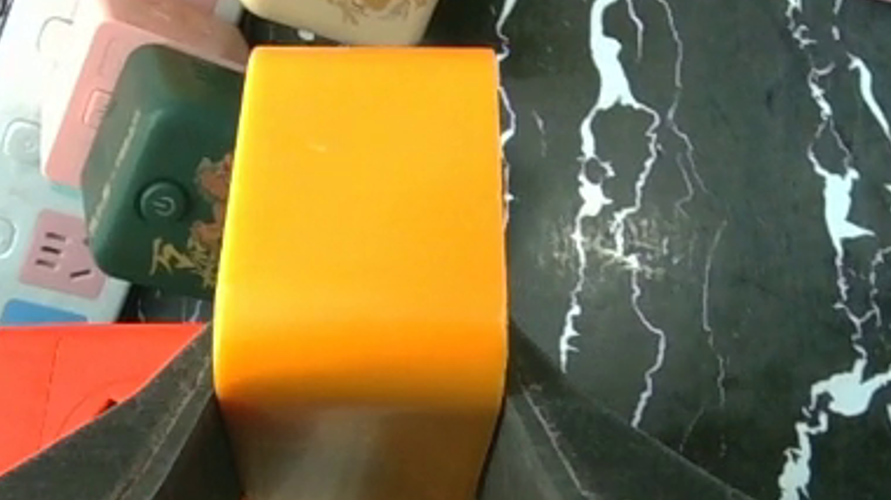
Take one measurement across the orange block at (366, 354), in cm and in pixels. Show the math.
Actual span ≈ 3.1 cm
Edge pixels: (214, 354), (505, 354)
Apparent span = 505 - 214 = 291 px
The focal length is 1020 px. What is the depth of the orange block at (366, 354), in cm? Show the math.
Distance from the camera = focal length · actual span / apparent span = 1020 · 3.1 / 291 = 10.9 cm
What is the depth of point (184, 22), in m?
0.349
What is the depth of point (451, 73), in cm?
12.4
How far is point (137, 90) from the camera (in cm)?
29.2
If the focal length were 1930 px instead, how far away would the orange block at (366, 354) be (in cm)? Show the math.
Distance from the camera = focal length · actual span / apparent span = 1930 · 3.1 / 291 = 20.6 cm
